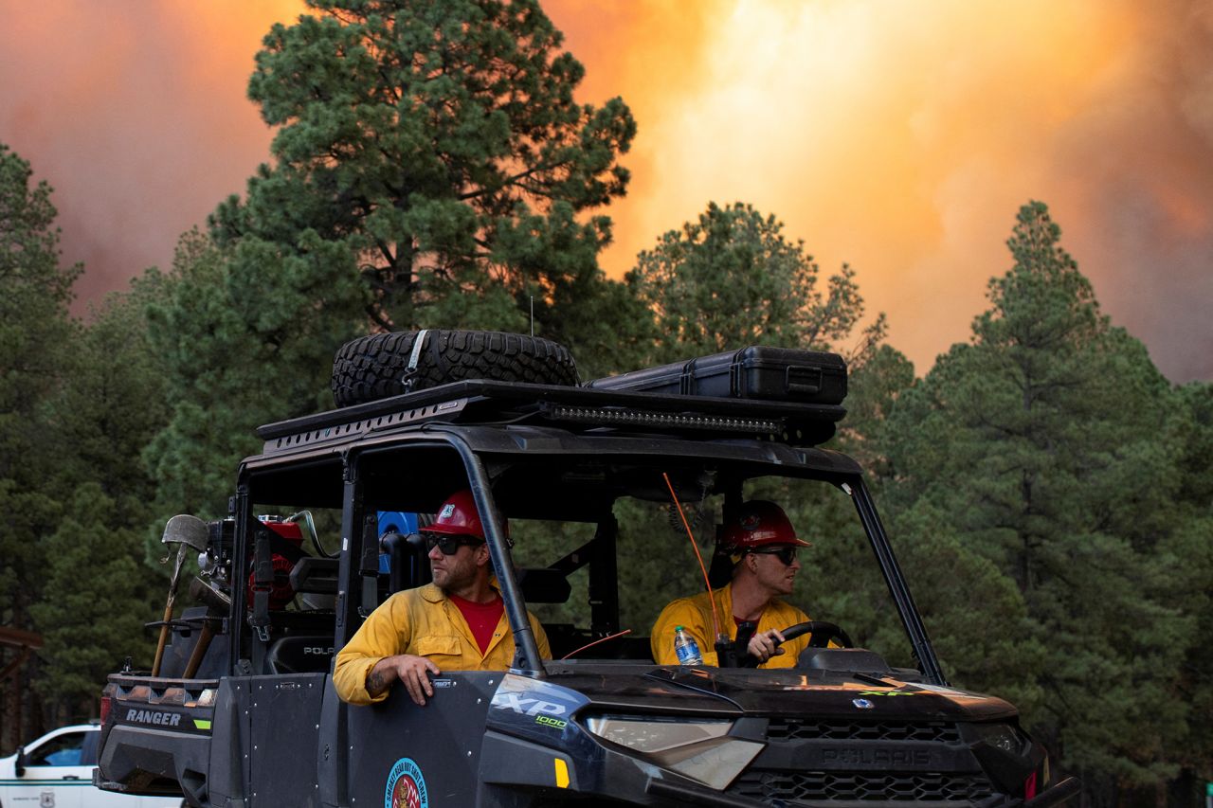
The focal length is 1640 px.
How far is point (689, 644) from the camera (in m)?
5.891
